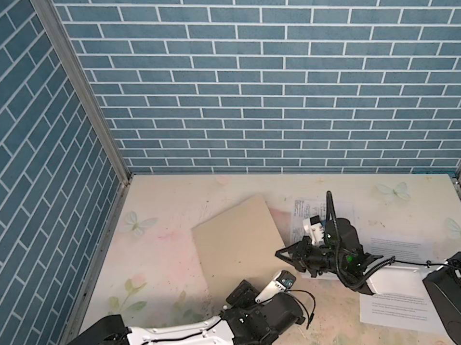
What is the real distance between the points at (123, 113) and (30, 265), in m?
0.518
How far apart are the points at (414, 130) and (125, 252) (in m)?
0.969
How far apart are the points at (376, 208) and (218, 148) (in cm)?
56.2
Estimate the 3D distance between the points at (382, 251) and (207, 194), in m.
0.591
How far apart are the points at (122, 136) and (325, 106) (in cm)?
66.0
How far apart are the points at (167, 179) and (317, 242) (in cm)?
63.6
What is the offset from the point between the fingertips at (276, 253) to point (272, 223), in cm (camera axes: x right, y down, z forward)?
-1.2, -7.4, 7.9
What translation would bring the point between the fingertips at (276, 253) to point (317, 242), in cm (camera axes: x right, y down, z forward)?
10.2, -3.2, -3.4
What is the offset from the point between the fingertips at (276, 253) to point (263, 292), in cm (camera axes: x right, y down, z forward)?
-2.5, 6.5, -14.1
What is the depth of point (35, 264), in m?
0.819
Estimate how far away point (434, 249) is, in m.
1.054
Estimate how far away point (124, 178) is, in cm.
125.6
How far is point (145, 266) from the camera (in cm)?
101.1
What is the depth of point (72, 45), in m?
0.922
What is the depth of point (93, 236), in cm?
108.3
